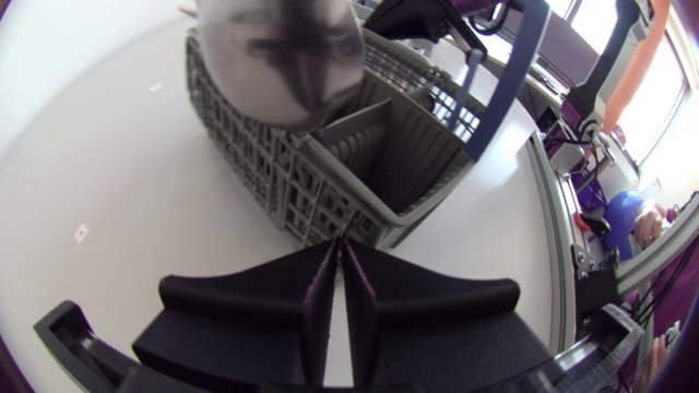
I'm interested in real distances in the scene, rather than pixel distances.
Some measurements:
As the crow flies, the spot at [469, 212] to the spot at [144, 258] is 12.8 in.
The camera sees the spot at [185, 153] at a depth of 8.6 in.
The real-world distance between the spot at [168, 284] and the spot at [482, 218] is approximately 11.6 in.
The distance separating the spot at [185, 153] and the spot at [249, 187] is roughly 3.5 in.
The distance between the camera and the spot at [469, 212] comes out to 10.0 in.
Of the spot at [144, 258] and the spot at [168, 284], the one in front from the camera's view is the spot at [168, 284].
Depth-wise, of the spot at [482, 218] and the spot at [249, 187], the nearer is the spot at [249, 187].
